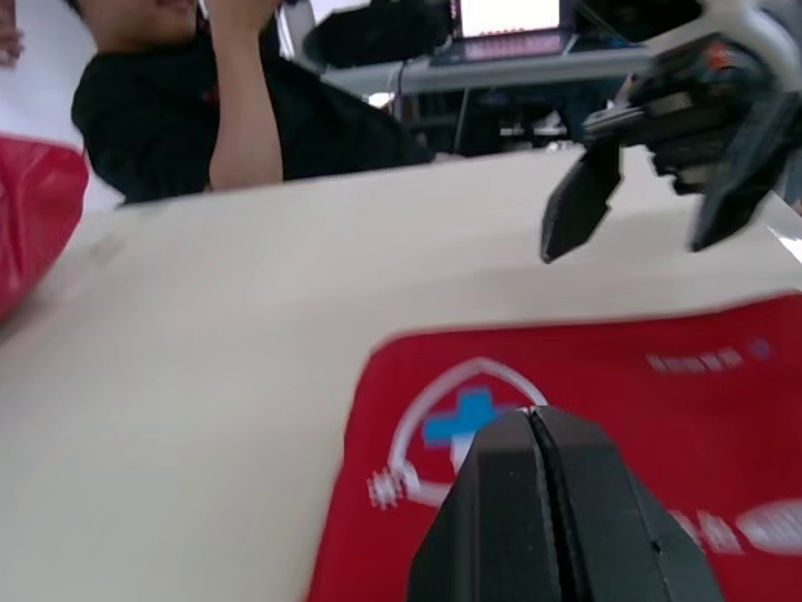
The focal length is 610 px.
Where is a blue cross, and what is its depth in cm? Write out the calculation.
Pixel: (475, 406)
Endpoints: (422, 440), (491, 396)
Span in the image = sqrt((491 - 422)^2 + (440 - 396)^2) = 82 px
Physical span: about 3.4 cm
Depth = focal length * physical span / span in the image = 610 * 3.4 / 82 = 25.3 cm
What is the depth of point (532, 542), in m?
0.061
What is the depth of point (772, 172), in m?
0.232
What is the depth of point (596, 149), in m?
0.286
